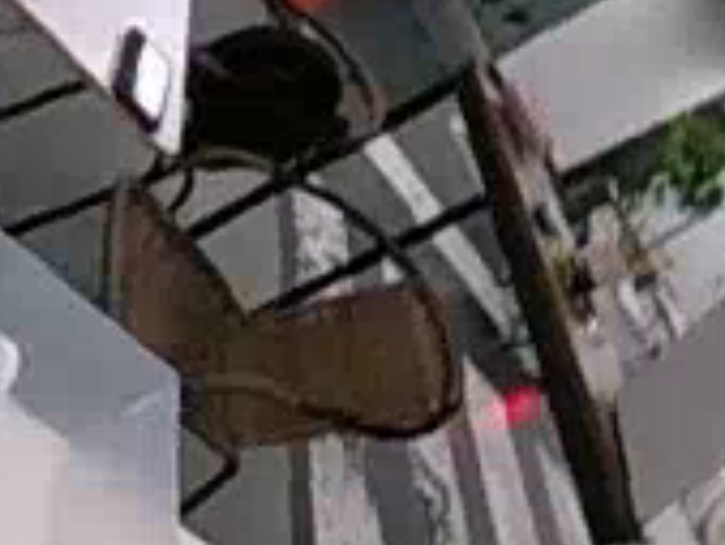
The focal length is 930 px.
pixel (36,499) z-depth (centimetres): 47.3
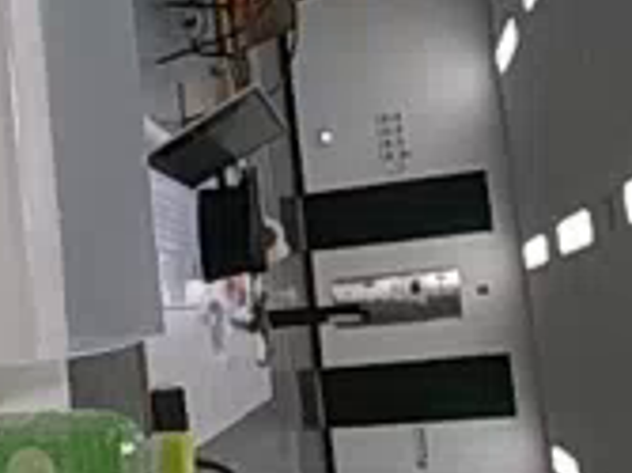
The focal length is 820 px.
pixel (516,384) z-depth (centimetres): 822.4
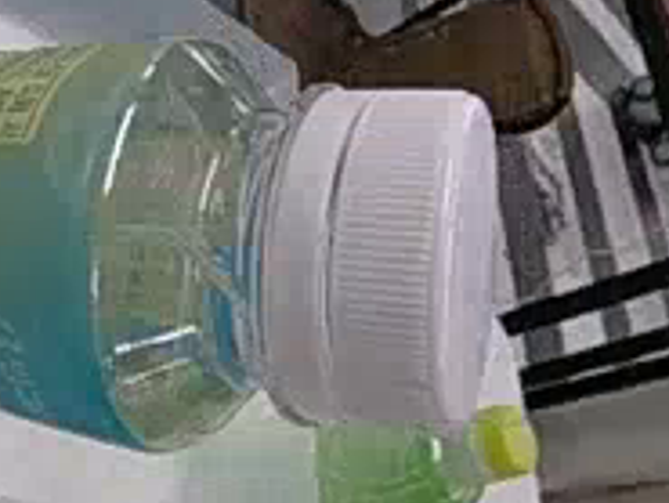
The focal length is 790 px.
pixel (48,439) z-depth (centimetres): 33.4
